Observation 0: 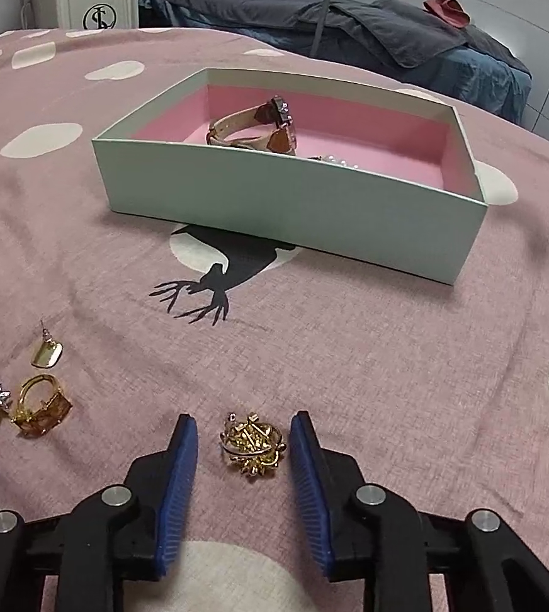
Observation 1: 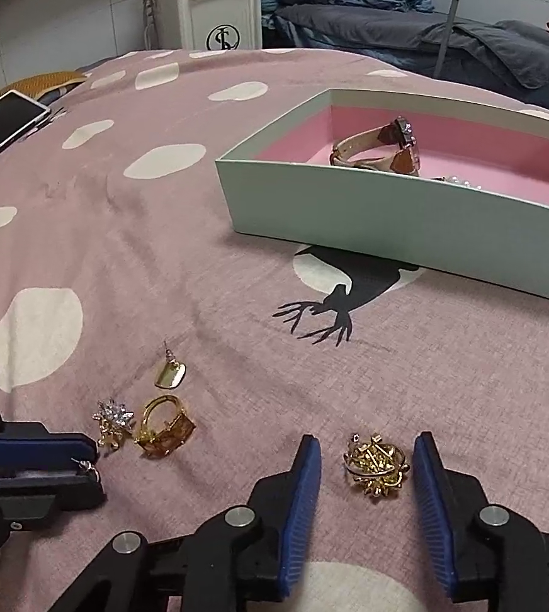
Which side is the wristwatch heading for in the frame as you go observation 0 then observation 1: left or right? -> right
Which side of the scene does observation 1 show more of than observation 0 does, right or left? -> left
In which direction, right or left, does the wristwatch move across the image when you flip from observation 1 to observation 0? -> left
